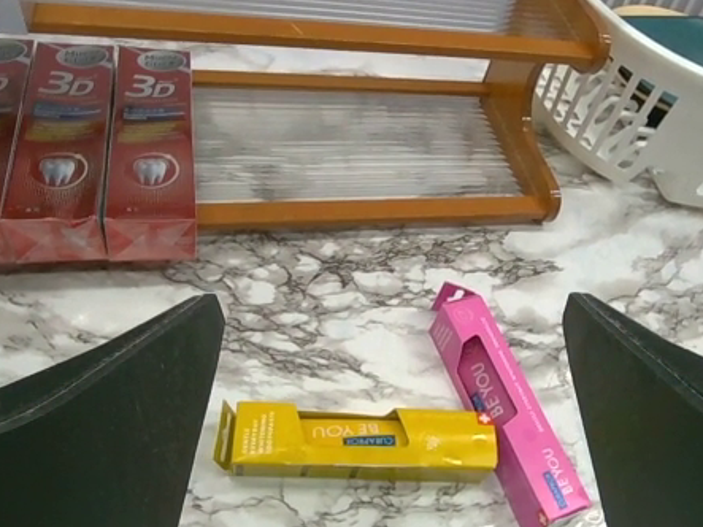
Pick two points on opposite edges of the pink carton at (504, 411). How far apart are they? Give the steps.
Actual size ≈ 17.5 cm
Endpoints: (443, 288), (558, 518)
Size in the image = √((558 - 443)² + (518 - 288)²) = 257 px
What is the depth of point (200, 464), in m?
0.371
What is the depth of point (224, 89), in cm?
56.9
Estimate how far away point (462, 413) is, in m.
0.392
